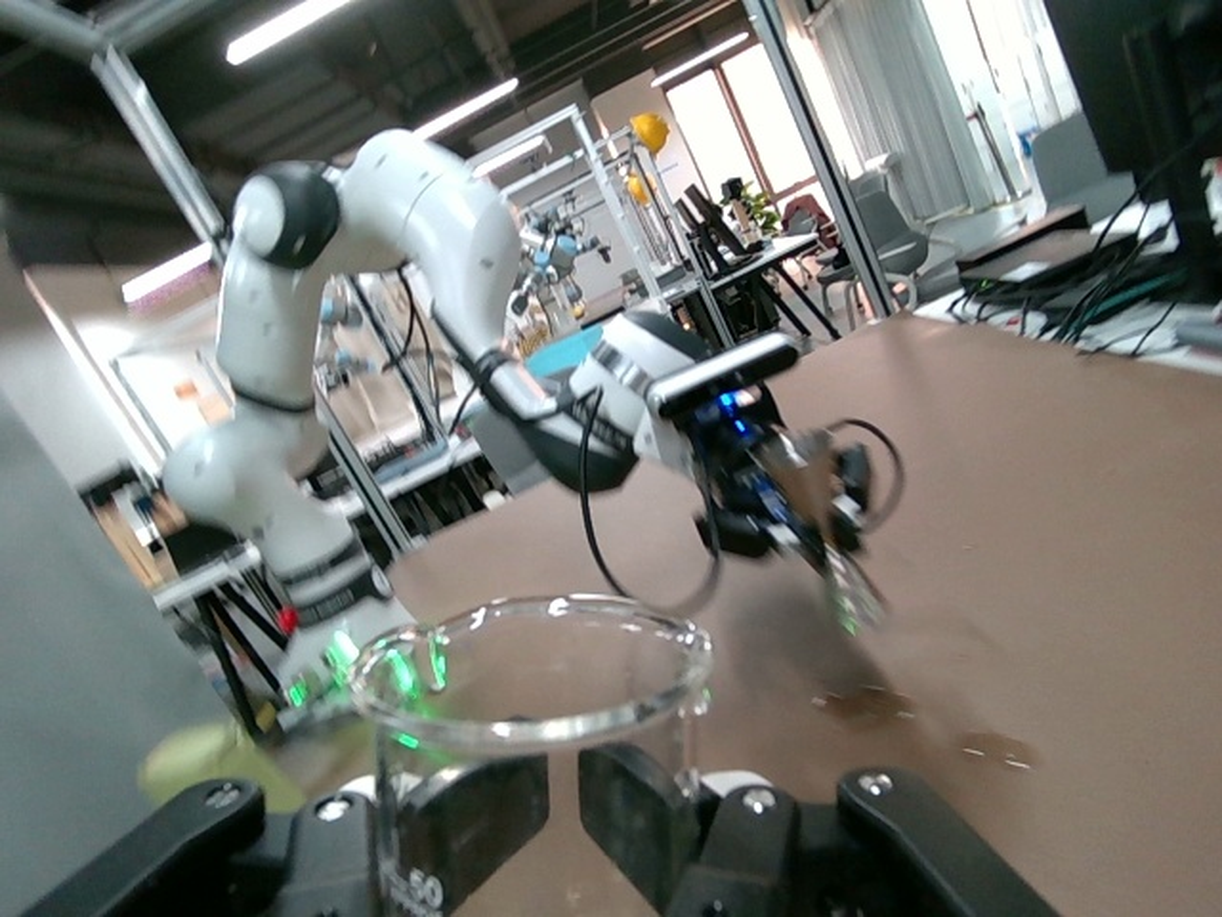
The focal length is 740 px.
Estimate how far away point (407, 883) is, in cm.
9.0
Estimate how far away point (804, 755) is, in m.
0.52
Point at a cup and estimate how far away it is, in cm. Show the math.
Location: (499, 826)
Edge pixels: (377, 756), (692, 756)
Apparent size = 692 - 377 = 315 px
Real size: about 4.5 cm
Distance from the camera = focal length * real size / apparent size = 740 * 4.5 / 315 = 10.6 cm
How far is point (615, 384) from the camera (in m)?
0.60
